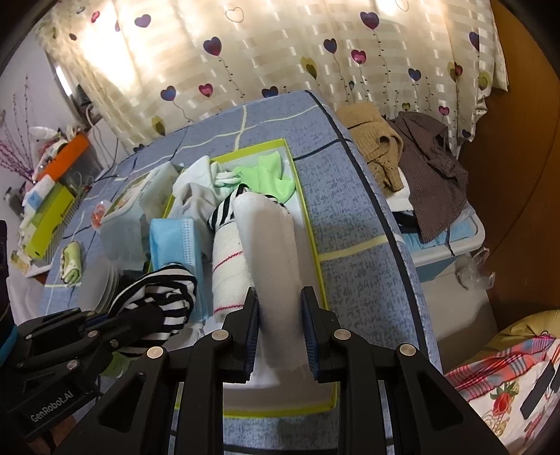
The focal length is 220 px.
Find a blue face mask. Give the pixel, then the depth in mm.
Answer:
(175, 242), 143 mm

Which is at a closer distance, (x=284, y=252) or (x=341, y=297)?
(x=284, y=252)

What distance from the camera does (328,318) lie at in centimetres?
9.1

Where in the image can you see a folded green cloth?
(72, 263)

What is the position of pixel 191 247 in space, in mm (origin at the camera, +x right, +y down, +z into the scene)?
(-64, 7, 148)

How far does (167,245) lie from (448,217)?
0.644 meters

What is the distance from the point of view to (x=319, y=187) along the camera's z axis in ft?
0.749

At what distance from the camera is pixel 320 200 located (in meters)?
0.218

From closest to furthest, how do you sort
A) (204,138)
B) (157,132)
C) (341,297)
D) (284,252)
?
(284,252)
(341,297)
(204,138)
(157,132)

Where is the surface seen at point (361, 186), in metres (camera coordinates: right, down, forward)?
(0.084, -0.053, 0.204)

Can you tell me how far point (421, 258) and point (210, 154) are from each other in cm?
56.5

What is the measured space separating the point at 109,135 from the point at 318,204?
87.6 centimetres

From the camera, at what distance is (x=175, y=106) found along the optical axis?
0.476 m

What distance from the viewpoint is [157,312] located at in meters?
0.112

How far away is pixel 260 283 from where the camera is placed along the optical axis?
0.109m

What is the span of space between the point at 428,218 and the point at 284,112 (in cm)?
44.1

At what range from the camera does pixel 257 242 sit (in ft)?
0.374

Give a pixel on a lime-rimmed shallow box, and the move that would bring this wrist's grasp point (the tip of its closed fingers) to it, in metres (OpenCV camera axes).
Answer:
(307, 247), offset (0.021, -0.029, 0.035)

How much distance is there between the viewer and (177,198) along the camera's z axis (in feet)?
0.658

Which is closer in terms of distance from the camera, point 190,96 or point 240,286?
point 240,286

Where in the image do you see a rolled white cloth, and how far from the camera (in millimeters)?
(270, 245), 113 millimeters
